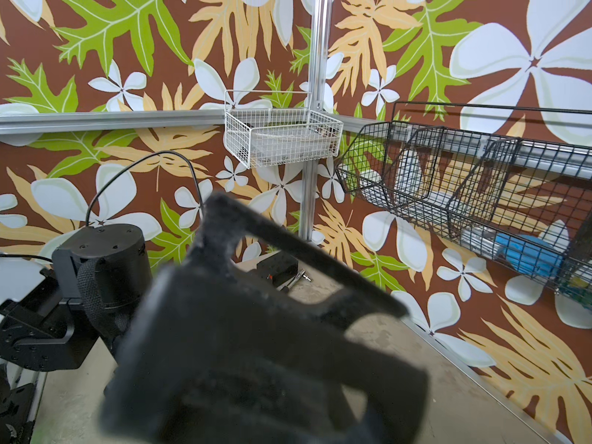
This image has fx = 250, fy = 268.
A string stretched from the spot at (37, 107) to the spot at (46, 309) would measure 42 centimeters.
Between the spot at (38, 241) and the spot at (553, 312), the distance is 97 centimeters.
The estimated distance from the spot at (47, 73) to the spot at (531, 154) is 80 centimeters.
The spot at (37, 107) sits 42 centimeters from the camera.
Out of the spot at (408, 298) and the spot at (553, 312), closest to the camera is the spot at (553, 312).
